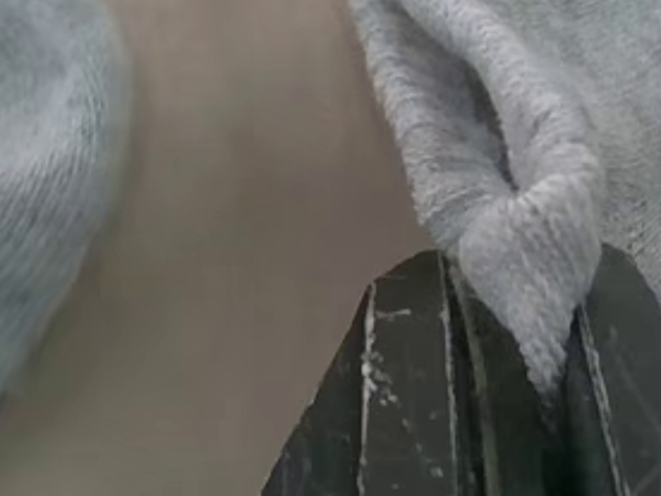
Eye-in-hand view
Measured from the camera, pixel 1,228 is 90 millimetres away.
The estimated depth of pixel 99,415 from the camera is 96 millimetres.
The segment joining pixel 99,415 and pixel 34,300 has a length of 13 millimetres.
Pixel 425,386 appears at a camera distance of 67 millimetres.
